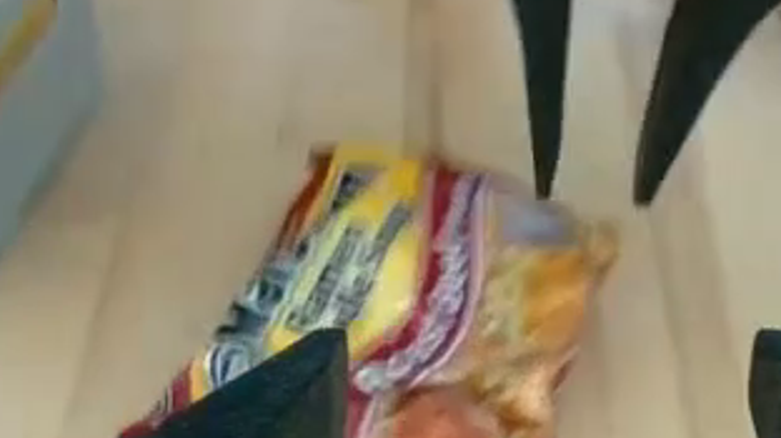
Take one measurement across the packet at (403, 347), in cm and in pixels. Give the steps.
Actual size ≈ 9.4 cm
Opposite edges: (253, 280), (552, 415)
Apparent size = √((552 - 253)² + (415 - 280)²) = 328 px
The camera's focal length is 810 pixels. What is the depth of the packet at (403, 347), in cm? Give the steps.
Depth = focal length · actual size / apparent size = 810 · 9.4 / 328 = 23.2 cm
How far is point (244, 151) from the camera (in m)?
0.30
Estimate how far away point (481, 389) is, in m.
0.22
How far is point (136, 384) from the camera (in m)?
0.24
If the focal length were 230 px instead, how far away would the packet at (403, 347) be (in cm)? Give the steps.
Depth = focal length · actual size / apparent size = 230 · 9.4 / 328 = 6.6 cm
